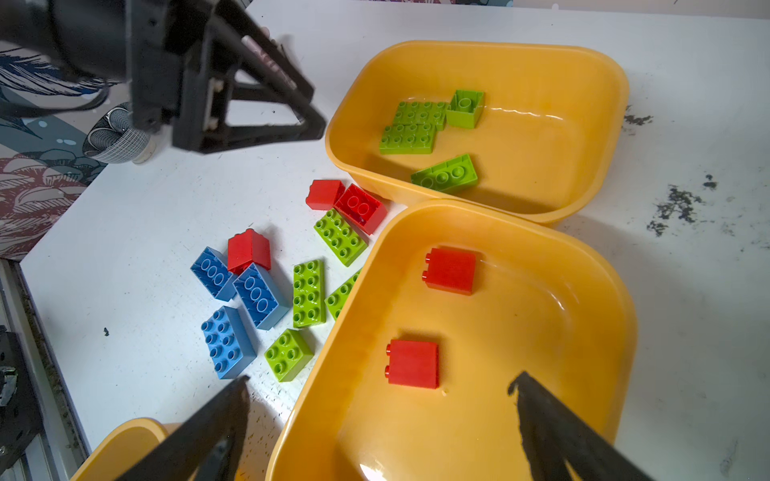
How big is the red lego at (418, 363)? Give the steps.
True size ≈ 3.9 cm
Opposite edges: (390, 362), (438, 365)
Size in the image = √((438 - 390)² + (365 - 362)²) = 48 px
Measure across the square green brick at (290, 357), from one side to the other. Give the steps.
True size ≈ 3.6 cm
Opposite edges: (274, 343), (302, 368)
Size in the image = √((302 - 274)² + (368 - 343)²) = 38 px
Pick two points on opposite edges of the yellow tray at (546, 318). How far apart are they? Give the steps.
True size ≈ 18.1 cm
Opposite edges: (328, 339), (635, 342)
Size in the image = √((635 - 328)² + (342 - 339)²) = 307 px
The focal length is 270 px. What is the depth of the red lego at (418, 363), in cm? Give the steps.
Depth = focal length × true size / size in the image = 270 × 3.9 / 48 = 21.9 cm
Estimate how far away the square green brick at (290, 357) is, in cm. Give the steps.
Depth = focal length × true size / size in the image = 270 × 3.6 / 38 = 25.6 cm
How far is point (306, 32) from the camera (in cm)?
50.4
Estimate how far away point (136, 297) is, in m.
0.369
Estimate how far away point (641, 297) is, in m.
0.206
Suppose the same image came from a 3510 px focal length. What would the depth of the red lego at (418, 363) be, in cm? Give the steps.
Depth = focal length × true size / size in the image = 3510 × 3.9 / 48 = 285.2 cm
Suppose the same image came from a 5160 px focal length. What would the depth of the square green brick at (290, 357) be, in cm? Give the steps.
Depth = focal length × true size / size in the image = 5160 × 3.6 / 38 = 488.8 cm
